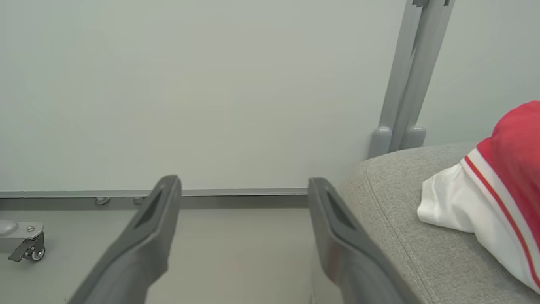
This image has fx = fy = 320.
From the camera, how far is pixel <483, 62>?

63.2cm.

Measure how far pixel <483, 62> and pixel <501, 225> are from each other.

49.2cm.

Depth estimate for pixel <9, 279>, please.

59.6cm.

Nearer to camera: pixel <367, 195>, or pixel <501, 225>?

Pixel <501, 225>.

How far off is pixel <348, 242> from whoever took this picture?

8.2cm.

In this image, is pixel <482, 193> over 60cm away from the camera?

No.

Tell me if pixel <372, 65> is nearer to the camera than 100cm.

Yes.

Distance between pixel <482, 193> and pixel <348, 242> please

24.0cm.

